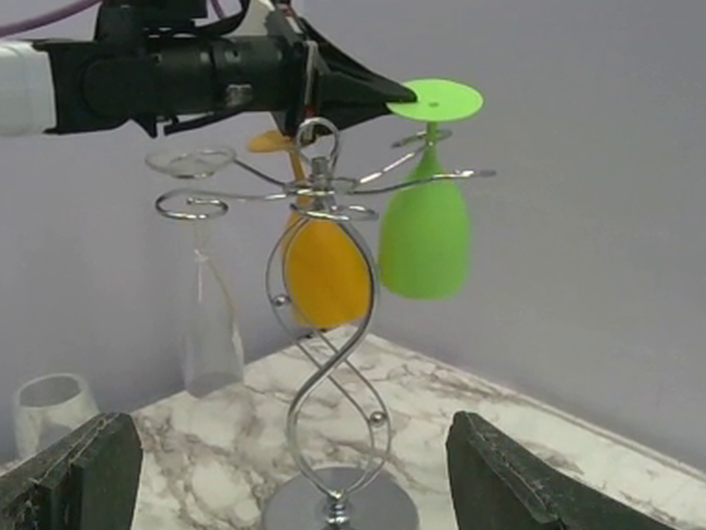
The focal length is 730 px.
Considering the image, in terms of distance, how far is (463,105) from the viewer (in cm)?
56.4

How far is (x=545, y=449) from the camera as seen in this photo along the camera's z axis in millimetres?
767

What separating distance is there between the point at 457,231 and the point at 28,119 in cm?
31.9

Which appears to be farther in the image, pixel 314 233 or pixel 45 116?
pixel 314 233

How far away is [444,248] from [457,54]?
0.33 meters

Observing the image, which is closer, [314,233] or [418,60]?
[314,233]

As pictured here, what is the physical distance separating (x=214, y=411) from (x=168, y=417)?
5.5 centimetres

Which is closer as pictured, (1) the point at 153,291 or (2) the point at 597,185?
(2) the point at 597,185

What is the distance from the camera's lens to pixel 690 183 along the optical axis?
670 millimetres

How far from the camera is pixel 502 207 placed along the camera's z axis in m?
0.83

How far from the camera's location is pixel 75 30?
761 millimetres

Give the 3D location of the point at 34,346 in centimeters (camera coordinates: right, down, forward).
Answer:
(-36.4, 9.3, 80.9)

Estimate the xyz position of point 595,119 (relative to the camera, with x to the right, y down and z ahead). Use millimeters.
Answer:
(231, -137, 722)

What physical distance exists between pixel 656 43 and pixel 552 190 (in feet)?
0.57

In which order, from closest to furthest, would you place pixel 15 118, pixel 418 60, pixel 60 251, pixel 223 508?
1. pixel 15 118
2. pixel 223 508
3. pixel 60 251
4. pixel 418 60

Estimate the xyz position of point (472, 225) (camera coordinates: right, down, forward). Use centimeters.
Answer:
(14.0, -4.4, 87.2)

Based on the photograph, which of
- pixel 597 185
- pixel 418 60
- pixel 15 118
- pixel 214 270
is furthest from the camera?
pixel 214 270

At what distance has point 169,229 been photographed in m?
0.90

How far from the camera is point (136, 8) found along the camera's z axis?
486 millimetres

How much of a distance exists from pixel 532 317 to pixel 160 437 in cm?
44.6

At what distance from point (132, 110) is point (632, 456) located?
0.59m

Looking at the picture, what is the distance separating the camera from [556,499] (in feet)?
0.31

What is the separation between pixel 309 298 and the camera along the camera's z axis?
25.64 inches
